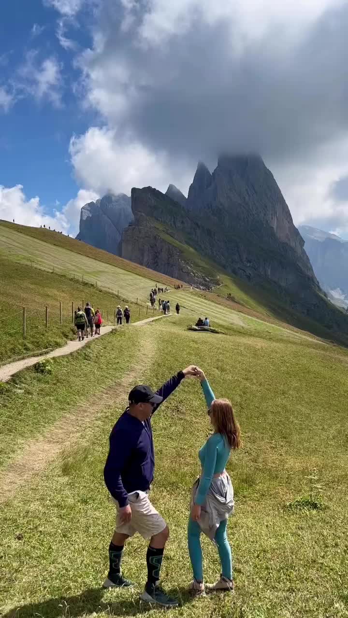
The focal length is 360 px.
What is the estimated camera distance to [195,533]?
21.7 ft

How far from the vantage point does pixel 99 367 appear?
81.3 ft

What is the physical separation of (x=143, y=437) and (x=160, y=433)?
12407 mm

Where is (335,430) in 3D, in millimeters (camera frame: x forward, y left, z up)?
(22328, -10097, -7592)

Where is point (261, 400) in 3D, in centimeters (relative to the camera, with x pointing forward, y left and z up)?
(2525, -620, -647)

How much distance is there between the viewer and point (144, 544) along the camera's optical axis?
8820mm

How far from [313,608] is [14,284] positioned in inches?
2038

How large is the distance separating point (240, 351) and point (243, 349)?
1258 millimetres

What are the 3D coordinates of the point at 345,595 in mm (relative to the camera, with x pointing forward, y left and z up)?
(6730, -3226, -5400)

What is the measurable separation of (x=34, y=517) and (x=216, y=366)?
21704mm

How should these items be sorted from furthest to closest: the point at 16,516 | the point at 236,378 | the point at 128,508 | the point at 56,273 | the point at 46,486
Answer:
the point at 56,273 → the point at 236,378 → the point at 46,486 → the point at 16,516 → the point at 128,508

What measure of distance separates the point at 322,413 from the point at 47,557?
71.1ft

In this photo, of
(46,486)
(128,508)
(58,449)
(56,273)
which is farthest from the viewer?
(56,273)

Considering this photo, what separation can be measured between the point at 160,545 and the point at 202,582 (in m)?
1.21

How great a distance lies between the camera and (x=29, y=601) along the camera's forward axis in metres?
6.24

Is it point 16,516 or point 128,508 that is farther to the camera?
point 16,516

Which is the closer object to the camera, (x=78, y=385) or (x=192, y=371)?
(x=192, y=371)

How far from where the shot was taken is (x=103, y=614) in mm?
5805

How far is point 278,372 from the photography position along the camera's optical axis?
103ft

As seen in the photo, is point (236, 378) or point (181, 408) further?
point (236, 378)

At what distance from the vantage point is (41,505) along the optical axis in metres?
10.2

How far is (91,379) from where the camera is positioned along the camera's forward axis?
2272cm

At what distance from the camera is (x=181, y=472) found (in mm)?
13992
